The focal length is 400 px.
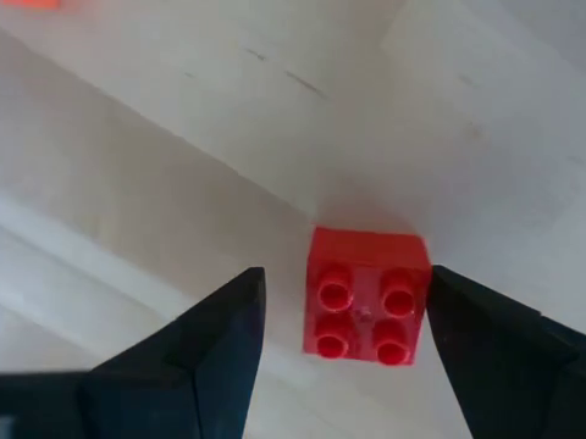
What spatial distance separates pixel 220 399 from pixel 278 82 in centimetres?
7.8

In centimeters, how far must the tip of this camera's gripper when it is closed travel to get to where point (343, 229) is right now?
1.8

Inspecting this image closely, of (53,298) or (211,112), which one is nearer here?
(211,112)

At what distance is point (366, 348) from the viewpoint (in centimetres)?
10.8

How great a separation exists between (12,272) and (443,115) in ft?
0.515

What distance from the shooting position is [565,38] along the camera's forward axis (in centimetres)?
9.0

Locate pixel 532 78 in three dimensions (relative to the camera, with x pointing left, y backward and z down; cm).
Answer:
(-5.9, -9.4, -3.5)

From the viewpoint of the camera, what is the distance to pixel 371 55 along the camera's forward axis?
0.100 metres

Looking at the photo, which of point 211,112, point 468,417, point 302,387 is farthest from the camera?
point 302,387

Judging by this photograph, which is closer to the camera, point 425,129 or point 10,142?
point 425,129

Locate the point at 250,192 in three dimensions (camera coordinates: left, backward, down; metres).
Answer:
(0.012, -0.121, -0.008)

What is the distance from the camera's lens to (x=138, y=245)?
5.34 inches

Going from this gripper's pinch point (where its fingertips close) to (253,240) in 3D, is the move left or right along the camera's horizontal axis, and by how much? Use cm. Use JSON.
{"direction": "left", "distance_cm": 2.9}

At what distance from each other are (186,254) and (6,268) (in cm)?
7.1

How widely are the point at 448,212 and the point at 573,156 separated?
0.113 ft

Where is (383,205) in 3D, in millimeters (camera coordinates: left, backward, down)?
(-27, -114, -4)

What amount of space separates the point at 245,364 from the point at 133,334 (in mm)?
86

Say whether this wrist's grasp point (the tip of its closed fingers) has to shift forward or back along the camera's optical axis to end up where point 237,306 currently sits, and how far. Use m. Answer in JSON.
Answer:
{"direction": "back", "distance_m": 0.029}

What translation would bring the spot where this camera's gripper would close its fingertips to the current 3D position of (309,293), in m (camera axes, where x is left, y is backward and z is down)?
(0.012, 0.004, 0.001)

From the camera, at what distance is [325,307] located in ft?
0.328

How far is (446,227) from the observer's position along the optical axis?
114 millimetres

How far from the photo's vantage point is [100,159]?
126 millimetres

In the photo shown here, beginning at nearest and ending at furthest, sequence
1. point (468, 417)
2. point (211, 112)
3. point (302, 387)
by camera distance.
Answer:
point (468, 417)
point (211, 112)
point (302, 387)

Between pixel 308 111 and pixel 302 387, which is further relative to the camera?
pixel 302 387

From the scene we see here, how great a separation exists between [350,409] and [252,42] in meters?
0.129

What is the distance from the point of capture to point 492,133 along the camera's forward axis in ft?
0.332

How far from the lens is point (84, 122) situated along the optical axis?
0.122 metres
